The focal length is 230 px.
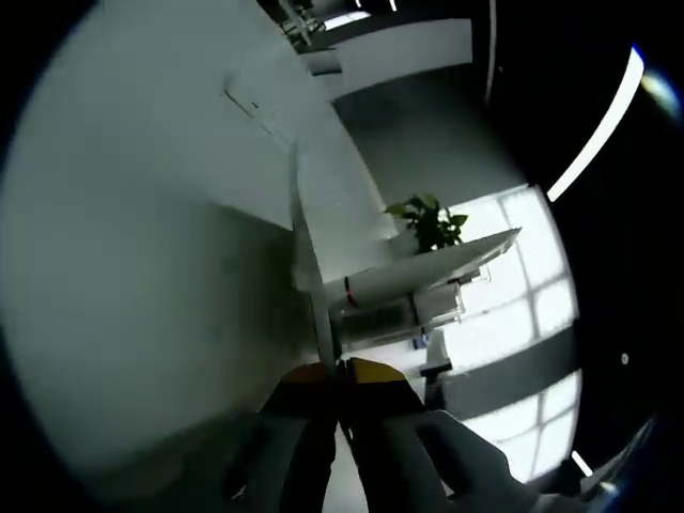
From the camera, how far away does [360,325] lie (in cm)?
17.2

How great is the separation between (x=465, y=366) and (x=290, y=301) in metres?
2.484

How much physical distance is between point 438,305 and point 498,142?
123.09 inches

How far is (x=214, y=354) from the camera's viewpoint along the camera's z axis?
8.8cm

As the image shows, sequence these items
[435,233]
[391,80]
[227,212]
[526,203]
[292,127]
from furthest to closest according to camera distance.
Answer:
[391,80] > [526,203] > [435,233] > [292,127] > [227,212]

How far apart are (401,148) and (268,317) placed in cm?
285.4

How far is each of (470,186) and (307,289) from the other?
8.612ft

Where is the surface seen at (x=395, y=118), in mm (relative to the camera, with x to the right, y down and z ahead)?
(672, -1861, 2603)

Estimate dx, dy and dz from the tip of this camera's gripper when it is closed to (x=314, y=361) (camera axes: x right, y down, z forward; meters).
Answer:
(-0.022, 0.033, 0.040)

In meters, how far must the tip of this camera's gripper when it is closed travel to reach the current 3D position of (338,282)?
0.066

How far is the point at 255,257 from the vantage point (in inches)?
5.59

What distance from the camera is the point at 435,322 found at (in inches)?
6.94

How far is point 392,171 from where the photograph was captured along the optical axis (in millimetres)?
2518

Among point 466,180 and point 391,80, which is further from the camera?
point 391,80

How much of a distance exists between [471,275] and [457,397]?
2518mm

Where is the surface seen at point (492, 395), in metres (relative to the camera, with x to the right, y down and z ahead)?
(1.610, 1.538, 1.759)

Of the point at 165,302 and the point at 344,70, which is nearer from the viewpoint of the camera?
the point at 165,302

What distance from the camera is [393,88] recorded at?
268.2cm

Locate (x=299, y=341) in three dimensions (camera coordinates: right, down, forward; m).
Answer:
(-0.034, 0.062, 0.156)

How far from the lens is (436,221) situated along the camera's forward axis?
34.42 inches

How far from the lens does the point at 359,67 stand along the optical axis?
187.9 centimetres

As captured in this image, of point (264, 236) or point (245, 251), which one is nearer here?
point (245, 251)

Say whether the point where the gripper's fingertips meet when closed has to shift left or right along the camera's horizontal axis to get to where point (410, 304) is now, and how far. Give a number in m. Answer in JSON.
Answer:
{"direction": "right", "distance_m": 0.051}

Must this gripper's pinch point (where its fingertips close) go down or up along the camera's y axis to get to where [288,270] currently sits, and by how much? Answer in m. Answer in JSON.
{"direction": "up", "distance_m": 0.039}

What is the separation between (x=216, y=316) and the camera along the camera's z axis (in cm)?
9.7

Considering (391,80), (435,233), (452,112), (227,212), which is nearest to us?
(227,212)

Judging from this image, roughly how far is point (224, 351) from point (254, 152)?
0.163m
